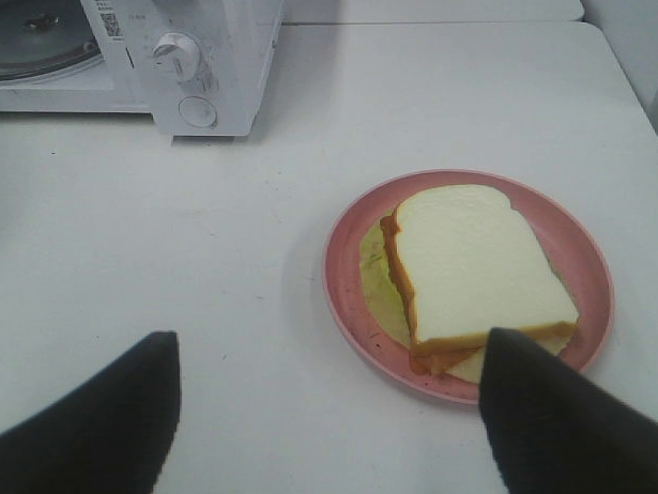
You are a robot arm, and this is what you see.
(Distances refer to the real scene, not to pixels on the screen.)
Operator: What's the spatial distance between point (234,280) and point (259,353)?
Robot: 2.8 in.
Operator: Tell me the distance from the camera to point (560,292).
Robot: 14.2 in.
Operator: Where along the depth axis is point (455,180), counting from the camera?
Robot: 18.1 in.
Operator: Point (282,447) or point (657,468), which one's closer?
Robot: Point (657,468).
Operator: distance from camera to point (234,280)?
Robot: 17.3 in.
